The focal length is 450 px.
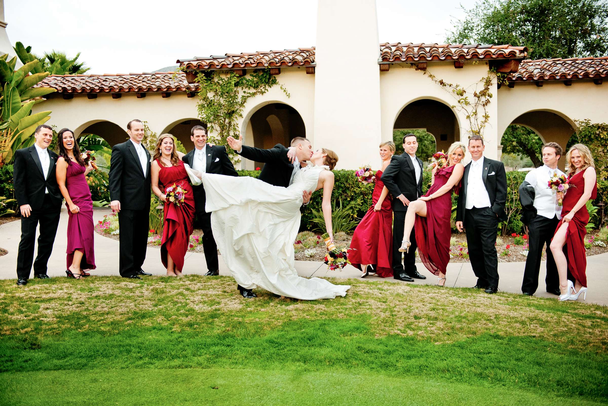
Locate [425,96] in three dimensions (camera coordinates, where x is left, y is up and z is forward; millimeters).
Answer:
(-3425, 2998, 12680)

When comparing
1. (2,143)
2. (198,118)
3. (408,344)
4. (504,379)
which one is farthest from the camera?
(198,118)

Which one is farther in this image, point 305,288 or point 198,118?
point 198,118

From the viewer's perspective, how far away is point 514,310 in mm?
5008

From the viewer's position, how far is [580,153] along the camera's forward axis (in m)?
5.67

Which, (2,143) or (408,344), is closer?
(408,344)

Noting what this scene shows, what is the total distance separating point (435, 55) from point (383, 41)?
3.29 metres

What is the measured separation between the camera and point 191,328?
14.3 ft

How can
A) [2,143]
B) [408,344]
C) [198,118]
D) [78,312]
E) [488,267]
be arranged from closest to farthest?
1. [408,344]
2. [78,312]
3. [488,267]
4. [2,143]
5. [198,118]

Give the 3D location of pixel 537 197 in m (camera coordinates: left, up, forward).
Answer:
(-3.11, 0.07, 6.00)

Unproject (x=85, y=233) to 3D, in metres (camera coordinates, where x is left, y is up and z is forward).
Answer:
(3.05, -0.42, 6.29)

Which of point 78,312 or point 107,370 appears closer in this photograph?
point 107,370

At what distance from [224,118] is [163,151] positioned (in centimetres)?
694

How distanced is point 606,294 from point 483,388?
3.70 meters

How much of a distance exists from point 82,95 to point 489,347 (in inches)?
592

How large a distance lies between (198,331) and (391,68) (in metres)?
10.4

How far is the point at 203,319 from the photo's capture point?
4.60 m

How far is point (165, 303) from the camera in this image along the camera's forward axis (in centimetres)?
516

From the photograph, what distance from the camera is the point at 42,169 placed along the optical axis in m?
6.09

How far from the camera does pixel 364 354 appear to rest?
149 inches

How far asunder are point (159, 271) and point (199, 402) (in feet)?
14.5

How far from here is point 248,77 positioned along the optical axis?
520 inches

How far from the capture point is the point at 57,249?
8648 mm
